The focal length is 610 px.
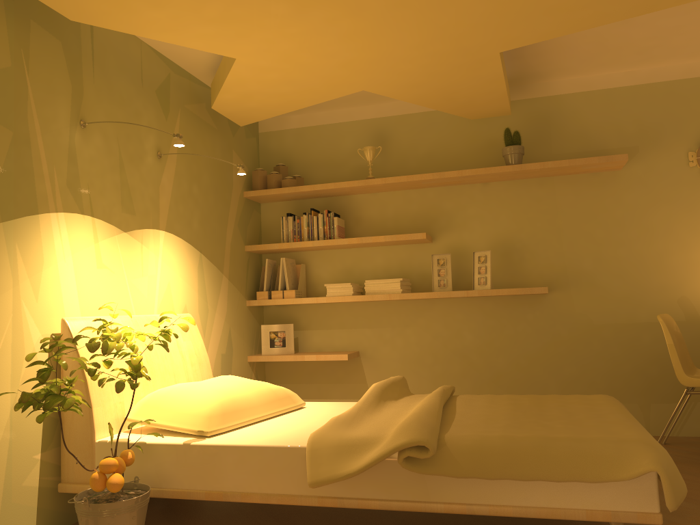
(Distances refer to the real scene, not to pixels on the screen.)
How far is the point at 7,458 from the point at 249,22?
6.67ft

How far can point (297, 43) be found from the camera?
9.48 ft

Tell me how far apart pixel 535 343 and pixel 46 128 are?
125 inches

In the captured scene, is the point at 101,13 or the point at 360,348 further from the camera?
the point at 360,348

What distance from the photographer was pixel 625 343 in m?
3.96

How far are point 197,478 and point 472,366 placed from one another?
2.36 metres

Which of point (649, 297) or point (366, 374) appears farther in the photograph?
point (366, 374)

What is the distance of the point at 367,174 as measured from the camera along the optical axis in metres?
4.52

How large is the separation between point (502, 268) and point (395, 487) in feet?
7.81

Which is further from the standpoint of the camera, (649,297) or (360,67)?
(649,297)

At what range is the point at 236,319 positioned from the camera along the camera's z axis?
4233mm

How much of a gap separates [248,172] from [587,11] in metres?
2.65

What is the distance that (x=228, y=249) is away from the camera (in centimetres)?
418

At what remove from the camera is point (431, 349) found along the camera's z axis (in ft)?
14.1

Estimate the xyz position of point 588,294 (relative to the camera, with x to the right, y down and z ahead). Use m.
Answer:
(1.59, 0.22, 4.04)

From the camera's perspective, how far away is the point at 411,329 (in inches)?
171

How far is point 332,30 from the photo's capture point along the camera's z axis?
9.09 ft

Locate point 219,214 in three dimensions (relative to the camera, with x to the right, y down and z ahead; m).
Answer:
(-0.88, -0.32, 4.07)

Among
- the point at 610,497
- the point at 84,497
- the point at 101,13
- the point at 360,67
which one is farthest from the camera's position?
the point at 360,67

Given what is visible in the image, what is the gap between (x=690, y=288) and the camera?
12.7 ft

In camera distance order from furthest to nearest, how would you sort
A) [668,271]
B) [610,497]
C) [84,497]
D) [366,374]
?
1. [366,374]
2. [668,271]
3. [84,497]
4. [610,497]

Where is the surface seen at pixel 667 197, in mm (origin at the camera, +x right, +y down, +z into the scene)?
(2066, -425, 3944)

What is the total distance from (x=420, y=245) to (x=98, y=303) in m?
2.29
